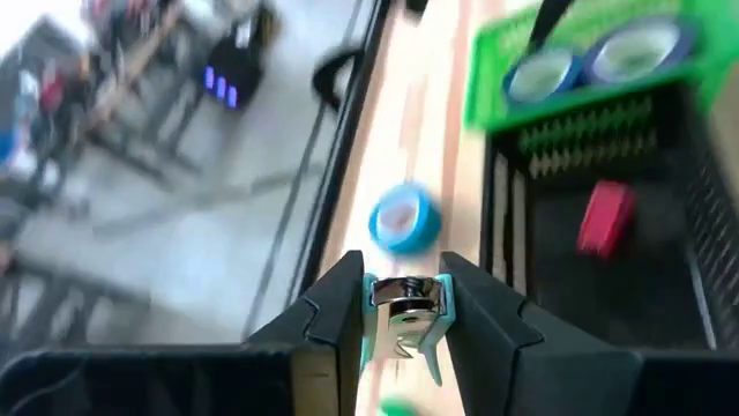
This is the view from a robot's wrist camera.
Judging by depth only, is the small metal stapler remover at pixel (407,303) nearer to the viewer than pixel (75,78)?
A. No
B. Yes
B
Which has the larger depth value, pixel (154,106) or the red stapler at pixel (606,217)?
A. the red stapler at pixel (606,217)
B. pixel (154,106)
B
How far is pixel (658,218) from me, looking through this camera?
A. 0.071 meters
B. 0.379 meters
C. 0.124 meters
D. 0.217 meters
D
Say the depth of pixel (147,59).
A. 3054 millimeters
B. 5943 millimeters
A
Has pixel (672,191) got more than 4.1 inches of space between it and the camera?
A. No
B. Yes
B
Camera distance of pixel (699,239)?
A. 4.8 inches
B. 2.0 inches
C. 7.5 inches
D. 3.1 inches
C
